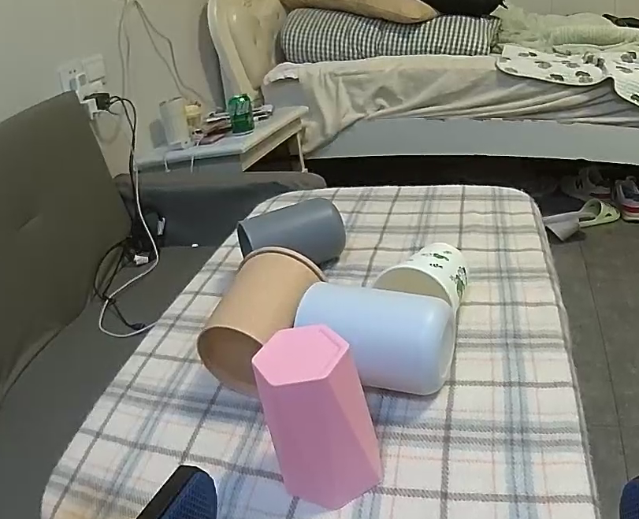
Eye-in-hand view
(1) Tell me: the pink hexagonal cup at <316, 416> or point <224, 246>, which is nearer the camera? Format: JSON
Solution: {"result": "pink hexagonal cup at <316, 416>"}
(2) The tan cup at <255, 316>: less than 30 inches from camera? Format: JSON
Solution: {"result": true}
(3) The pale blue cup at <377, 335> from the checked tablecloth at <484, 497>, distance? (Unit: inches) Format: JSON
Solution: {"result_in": 4.9}
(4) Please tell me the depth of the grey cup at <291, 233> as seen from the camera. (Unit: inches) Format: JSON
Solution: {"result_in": 19.6}
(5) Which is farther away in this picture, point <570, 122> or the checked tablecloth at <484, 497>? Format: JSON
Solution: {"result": "point <570, 122>"}
